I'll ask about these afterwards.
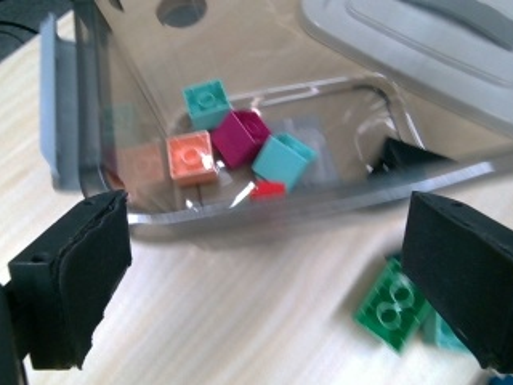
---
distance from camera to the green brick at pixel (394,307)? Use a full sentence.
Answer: From the viewpoint of this photo, the green brick at pixel (394,307) is 0.223 m away.
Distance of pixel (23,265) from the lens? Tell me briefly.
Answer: Pixel (23,265) has a depth from the camera of 0.060 m.
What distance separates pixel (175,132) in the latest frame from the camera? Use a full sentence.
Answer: Relative to the camera, pixel (175,132) in the latest frame sits at a depth of 0.285 m.
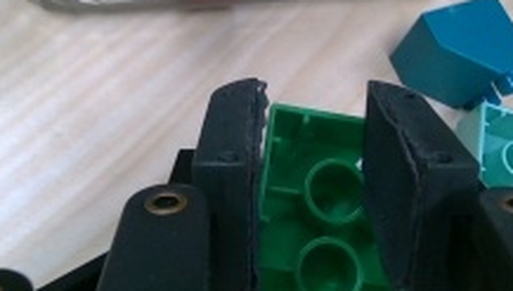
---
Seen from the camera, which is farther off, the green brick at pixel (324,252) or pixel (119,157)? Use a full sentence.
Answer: Of the green brick at pixel (324,252) and pixel (119,157), the one farther from the camera is pixel (119,157).
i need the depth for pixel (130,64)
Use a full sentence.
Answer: From the viewpoint of this photo, pixel (130,64) is 0.184 m away.
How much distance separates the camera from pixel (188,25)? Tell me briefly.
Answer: The picture puts pixel (188,25) at a depth of 0.192 m.
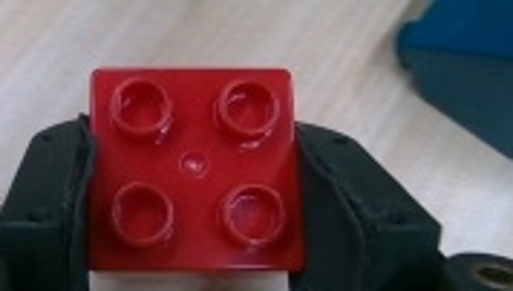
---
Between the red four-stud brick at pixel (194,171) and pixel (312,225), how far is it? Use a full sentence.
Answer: Between pixel (312,225) and the red four-stud brick at pixel (194,171), the distance is 0.018 m.
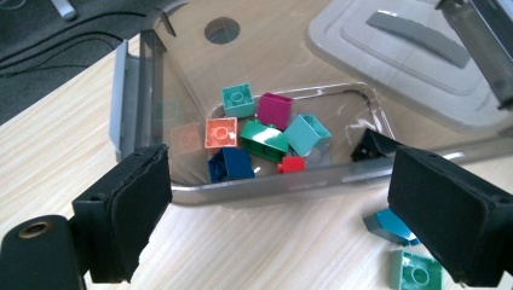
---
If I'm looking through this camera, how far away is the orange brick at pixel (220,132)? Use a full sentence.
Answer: In camera coordinates, the orange brick at pixel (220,132) has a depth of 0.268 m.
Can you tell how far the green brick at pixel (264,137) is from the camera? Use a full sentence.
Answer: The camera depth at the green brick at pixel (264,137) is 0.252 m.
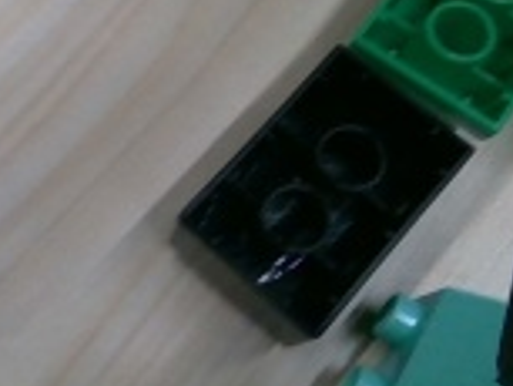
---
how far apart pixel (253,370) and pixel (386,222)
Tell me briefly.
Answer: As the crow flies, pixel (253,370) to pixel (386,222) is 0.039 m.
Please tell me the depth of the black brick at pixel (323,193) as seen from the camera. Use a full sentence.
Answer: The distance from the camera to the black brick at pixel (323,193) is 0.144 m.
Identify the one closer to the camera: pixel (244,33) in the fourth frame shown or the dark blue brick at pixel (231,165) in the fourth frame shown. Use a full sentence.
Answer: Between pixel (244,33) in the fourth frame shown and the dark blue brick at pixel (231,165) in the fourth frame shown, the one closer to the camera is the dark blue brick at pixel (231,165) in the fourth frame shown.
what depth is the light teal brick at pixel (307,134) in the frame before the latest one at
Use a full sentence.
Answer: The depth of the light teal brick at pixel (307,134) in the frame before the latest one is 0.245 m.
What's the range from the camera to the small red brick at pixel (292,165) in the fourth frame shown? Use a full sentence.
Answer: The camera depth at the small red brick at pixel (292,165) in the fourth frame shown is 0.236 m.
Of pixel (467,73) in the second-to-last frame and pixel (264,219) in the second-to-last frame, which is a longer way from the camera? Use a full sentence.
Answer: Out of pixel (467,73) in the second-to-last frame and pixel (264,219) in the second-to-last frame, the one further from the camera is pixel (467,73) in the second-to-last frame.
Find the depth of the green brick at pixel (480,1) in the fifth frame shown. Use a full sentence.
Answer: From the look of it, the green brick at pixel (480,1) in the fifth frame shown is 0.161 m from the camera.
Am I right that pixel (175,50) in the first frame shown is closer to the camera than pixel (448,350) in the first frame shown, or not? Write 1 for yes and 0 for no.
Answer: 0
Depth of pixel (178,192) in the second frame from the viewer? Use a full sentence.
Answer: The distance between the lens and pixel (178,192) in the second frame is 0.073 m.
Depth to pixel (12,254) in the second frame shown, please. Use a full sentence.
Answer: The distance between the lens and pixel (12,254) in the second frame shown is 0.159 m.
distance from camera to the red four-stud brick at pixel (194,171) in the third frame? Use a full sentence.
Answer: From the lens, the red four-stud brick at pixel (194,171) in the third frame is about 0.090 m away.
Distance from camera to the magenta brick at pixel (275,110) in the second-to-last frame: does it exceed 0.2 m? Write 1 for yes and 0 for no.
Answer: 1
